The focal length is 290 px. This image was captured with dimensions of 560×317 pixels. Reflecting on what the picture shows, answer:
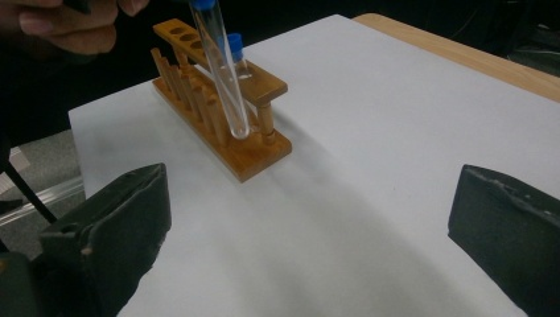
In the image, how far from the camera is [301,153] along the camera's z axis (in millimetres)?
313

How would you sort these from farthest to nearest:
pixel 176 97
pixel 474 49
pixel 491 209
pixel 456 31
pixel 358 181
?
pixel 456 31
pixel 474 49
pixel 176 97
pixel 358 181
pixel 491 209

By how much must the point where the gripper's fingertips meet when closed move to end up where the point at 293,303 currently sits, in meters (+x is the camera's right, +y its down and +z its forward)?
(0.002, 0.099, 0.096)

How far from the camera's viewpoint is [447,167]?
28.4cm

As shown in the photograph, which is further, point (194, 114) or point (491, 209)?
point (194, 114)

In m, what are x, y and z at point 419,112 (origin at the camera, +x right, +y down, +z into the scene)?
(0.168, -0.054, 0.344)

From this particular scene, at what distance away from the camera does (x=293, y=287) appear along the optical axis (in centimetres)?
21.6

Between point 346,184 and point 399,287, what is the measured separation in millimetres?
101

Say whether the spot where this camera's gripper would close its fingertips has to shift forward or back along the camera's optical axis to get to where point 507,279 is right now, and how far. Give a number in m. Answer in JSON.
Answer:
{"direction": "back", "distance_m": 0.044}

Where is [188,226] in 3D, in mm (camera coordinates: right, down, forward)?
(-83, 62, 261)

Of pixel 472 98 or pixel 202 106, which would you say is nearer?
pixel 202 106

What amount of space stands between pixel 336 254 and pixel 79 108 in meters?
0.41

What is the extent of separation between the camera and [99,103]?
0.42 meters

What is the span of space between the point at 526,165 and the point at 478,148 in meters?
0.04

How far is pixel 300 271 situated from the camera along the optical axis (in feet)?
0.74

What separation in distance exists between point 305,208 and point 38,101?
1106mm

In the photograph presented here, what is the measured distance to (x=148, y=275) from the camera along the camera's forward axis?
0.23 metres

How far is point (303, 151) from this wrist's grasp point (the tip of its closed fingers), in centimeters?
20.4

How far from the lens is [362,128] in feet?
1.09

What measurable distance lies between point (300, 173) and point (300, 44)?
295mm

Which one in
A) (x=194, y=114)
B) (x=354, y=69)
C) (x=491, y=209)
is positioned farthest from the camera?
(x=354, y=69)

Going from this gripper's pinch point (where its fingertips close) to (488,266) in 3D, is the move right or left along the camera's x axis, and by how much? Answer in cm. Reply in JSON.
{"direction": "right", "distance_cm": 4.5}

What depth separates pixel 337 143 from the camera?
1.049 feet

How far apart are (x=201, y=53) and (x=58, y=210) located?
1179 mm

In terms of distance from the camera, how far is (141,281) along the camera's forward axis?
228 millimetres

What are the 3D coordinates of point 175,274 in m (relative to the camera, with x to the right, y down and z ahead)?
(-0.084, 0.094, 0.231)

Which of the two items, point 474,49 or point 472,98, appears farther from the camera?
point 474,49
